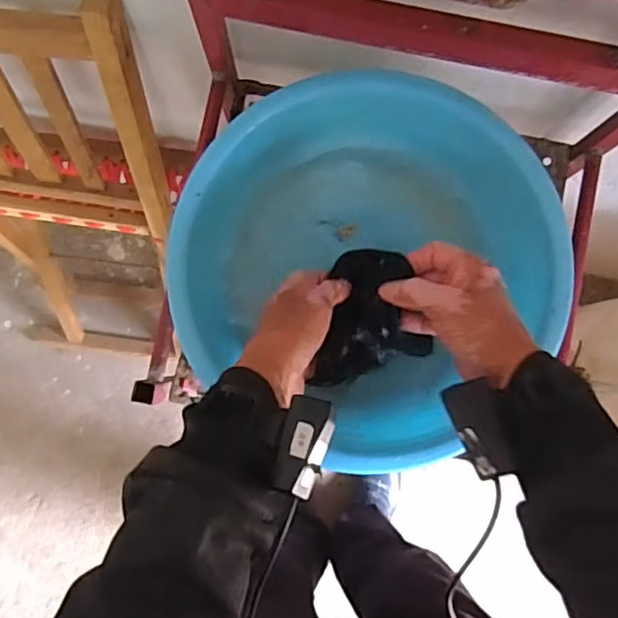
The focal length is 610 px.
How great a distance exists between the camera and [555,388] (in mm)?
409

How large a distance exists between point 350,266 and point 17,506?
1194mm

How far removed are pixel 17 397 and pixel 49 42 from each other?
1013 millimetres

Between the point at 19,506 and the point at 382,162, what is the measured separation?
3.995ft

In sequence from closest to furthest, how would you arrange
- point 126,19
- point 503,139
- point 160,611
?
point 160,611 → point 503,139 → point 126,19

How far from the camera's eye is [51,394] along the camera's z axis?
139.4 centimetres

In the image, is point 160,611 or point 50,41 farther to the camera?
point 50,41

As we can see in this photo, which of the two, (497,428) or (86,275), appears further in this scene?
(86,275)

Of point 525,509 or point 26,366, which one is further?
point 26,366

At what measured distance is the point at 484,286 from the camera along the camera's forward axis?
47.0cm

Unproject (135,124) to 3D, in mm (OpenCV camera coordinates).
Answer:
(-196, -209, 684)

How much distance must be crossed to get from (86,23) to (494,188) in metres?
0.412

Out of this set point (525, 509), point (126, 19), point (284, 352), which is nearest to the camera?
point (525, 509)

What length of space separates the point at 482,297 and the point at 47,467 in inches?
49.31

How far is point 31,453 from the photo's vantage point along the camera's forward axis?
4.565ft

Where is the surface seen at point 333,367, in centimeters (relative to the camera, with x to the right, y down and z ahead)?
(2.4, 5.9, 60.3)

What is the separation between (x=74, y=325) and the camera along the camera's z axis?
4.317 feet

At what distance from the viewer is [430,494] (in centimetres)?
128.9

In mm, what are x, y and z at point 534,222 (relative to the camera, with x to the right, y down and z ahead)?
(204, -78, 549)

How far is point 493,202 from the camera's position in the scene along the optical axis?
58.6 cm

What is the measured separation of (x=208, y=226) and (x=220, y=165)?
56 millimetres

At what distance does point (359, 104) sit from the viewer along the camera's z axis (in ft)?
1.922

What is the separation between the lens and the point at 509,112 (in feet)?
2.248
